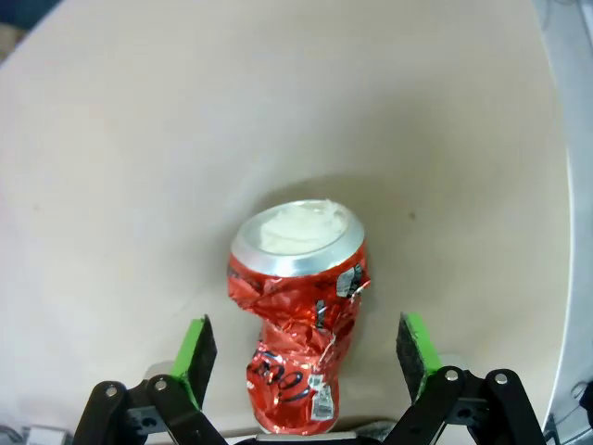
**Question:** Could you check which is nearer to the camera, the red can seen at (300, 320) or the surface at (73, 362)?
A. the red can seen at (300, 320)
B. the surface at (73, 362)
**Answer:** A.

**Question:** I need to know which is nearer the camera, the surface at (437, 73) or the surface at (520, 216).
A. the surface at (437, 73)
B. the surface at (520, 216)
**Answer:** A.

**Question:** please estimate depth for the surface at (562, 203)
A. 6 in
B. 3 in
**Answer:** A.

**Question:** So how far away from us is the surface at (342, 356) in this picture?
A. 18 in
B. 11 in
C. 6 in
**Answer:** C.

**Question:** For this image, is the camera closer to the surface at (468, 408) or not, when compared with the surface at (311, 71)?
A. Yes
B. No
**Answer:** A.

